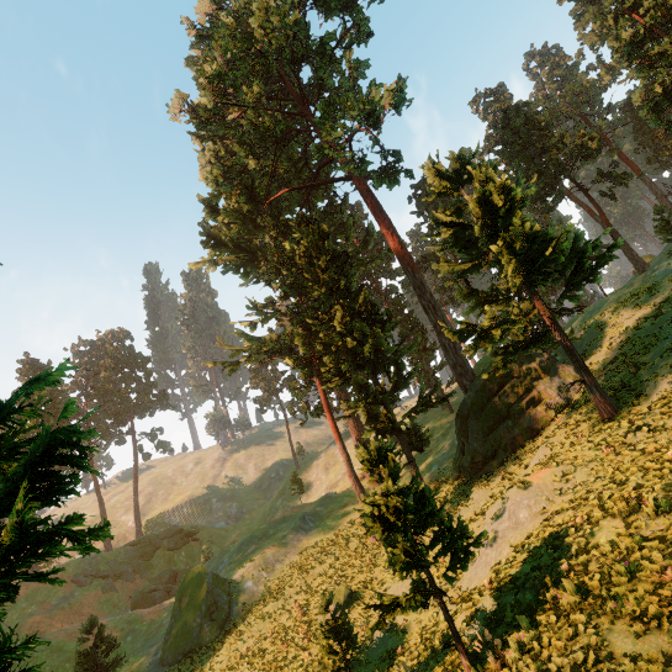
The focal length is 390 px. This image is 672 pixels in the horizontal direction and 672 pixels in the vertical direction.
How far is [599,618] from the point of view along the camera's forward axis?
339 inches

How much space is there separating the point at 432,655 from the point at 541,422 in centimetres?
1554

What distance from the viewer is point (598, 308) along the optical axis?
34.5 metres

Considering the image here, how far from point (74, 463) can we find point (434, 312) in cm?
3008

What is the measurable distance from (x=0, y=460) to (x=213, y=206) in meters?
45.4

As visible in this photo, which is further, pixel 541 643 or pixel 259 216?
pixel 259 216

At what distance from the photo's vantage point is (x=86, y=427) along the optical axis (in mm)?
66532

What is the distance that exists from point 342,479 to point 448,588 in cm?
3703

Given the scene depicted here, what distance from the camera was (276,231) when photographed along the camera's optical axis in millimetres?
36860

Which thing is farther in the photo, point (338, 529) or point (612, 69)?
point (612, 69)

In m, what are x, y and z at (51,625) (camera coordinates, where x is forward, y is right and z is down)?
(42.27, -29.22, 29.60)

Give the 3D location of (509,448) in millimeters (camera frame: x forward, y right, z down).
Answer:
(26048, 11376, 7242)

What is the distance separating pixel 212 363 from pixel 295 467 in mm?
34437

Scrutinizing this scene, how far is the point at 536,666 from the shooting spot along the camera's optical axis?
869 cm

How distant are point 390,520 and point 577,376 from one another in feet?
69.3

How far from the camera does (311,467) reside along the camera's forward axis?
215 ft

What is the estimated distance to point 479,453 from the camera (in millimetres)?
27141

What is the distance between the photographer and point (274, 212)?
119ft

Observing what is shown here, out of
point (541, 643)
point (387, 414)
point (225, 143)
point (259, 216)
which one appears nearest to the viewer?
point (541, 643)

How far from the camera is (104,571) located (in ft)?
164

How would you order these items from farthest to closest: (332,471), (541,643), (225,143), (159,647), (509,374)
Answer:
(332,471) → (225,143) → (159,647) → (509,374) → (541,643)

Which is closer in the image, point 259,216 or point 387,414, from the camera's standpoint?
point 387,414

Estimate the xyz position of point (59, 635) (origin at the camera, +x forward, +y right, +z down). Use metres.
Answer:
(36.92, -24.73, 26.72)
